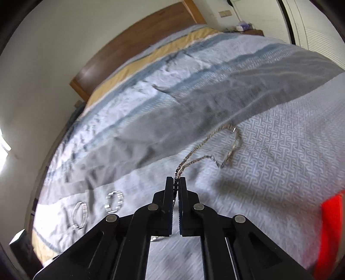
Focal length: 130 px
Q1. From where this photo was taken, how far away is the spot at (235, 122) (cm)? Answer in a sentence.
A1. Along the camera's viewing axis, the spot at (235, 122) is 15.5 cm out.

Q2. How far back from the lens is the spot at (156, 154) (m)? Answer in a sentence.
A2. The z-distance from the camera to the spot at (156, 154) is 0.196 m.

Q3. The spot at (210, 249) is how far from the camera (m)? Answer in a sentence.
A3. The spot at (210, 249) has a depth from the camera of 0.043 m.

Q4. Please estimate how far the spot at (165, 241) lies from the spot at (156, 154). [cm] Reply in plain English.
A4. Straight-line distance, the spot at (165, 241) to the spot at (156, 154): 12.2 cm.

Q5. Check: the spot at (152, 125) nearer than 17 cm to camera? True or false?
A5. false

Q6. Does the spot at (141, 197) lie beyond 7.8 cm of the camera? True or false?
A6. true

